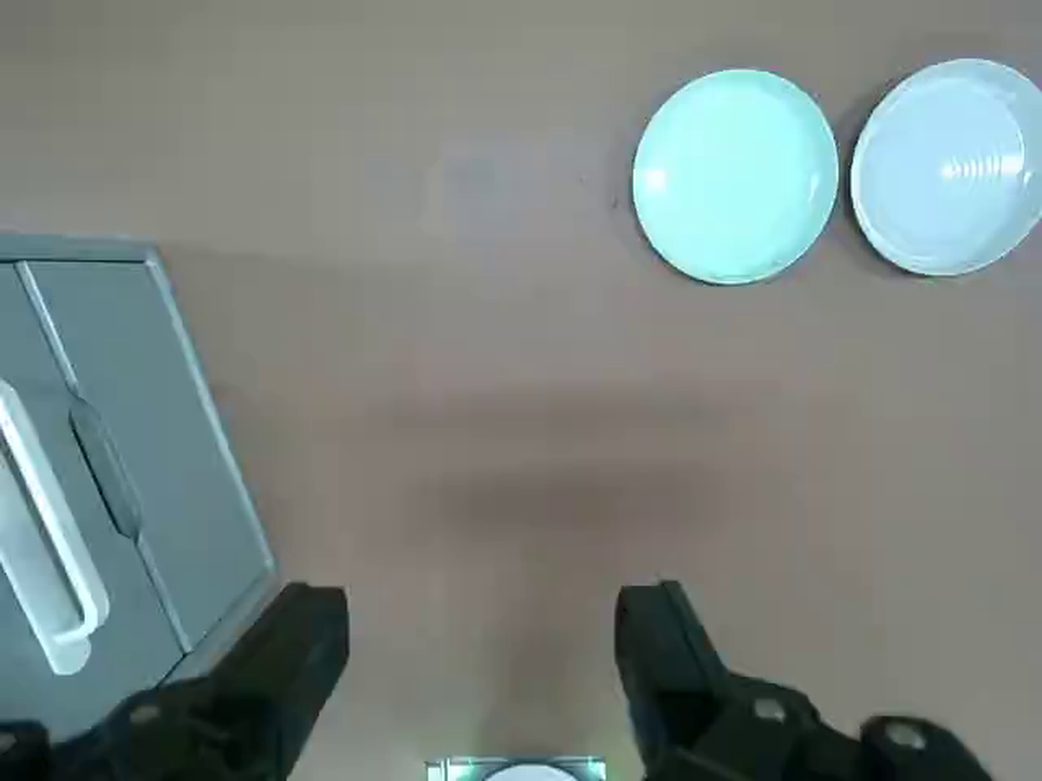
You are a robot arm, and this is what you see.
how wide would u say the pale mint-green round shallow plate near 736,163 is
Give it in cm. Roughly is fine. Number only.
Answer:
18
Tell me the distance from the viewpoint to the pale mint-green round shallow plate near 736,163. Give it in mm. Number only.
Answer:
574
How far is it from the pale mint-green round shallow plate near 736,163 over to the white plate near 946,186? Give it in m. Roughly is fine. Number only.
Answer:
0.20
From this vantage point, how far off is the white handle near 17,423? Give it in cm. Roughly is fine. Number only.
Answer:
36
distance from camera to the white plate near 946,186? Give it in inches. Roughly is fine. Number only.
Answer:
23
